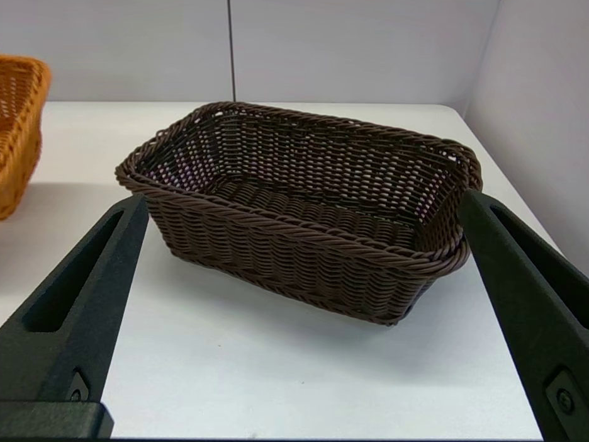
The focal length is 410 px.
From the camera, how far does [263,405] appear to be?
0.26 m

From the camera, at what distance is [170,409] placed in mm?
254

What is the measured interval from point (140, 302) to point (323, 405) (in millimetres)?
163

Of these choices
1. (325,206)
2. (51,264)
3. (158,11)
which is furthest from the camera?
(158,11)

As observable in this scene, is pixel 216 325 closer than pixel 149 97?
Yes

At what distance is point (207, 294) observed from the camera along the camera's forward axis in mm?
329

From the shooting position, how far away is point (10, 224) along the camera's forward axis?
38.8cm

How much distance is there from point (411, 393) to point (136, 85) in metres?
0.57

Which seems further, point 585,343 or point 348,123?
point 348,123

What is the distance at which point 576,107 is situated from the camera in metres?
0.42

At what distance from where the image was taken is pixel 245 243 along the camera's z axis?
0.30 meters

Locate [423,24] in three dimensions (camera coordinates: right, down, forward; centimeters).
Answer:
(17.6, -27.0, 56.8)

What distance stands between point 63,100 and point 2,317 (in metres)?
0.45

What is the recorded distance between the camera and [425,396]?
27.0 centimetres

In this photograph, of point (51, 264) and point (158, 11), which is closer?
point (51, 264)

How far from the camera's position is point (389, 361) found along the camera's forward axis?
28.8cm

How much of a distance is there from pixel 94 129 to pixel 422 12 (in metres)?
0.48

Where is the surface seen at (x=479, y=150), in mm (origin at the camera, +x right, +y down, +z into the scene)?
(238, -91, 541)

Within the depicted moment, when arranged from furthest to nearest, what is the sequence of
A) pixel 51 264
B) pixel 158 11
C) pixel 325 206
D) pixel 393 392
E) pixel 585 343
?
pixel 158 11, pixel 325 206, pixel 51 264, pixel 393 392, pixel 585 343

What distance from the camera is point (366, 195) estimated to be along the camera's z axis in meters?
0.41

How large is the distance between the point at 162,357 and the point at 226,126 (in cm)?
25.2

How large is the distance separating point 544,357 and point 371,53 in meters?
0.58

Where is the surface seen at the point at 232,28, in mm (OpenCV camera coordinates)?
(-88, -271, 566)
